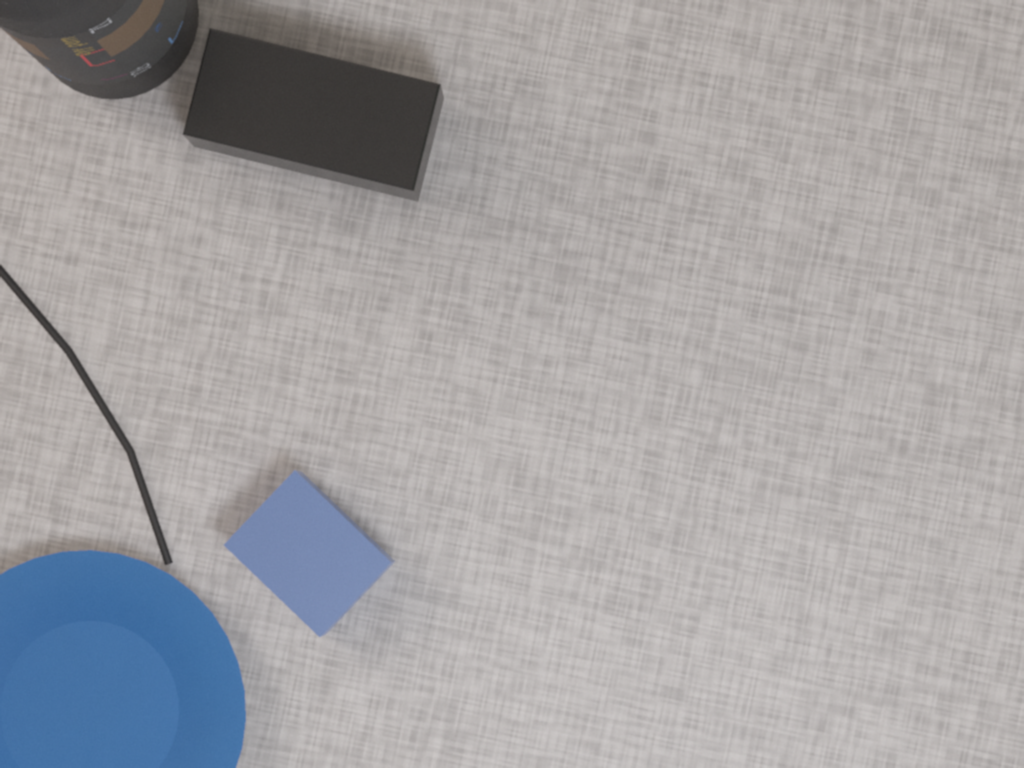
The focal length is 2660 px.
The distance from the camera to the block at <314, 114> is 113.5 cm.
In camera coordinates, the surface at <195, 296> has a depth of 117.2 cm.
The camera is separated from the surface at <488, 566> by 116.4 cm.
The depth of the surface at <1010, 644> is 115.9 cm.
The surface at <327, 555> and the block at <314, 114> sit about 18.9 cm from each other.
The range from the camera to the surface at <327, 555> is 113.5 cm.
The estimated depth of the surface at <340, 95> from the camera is 113.6 cm.
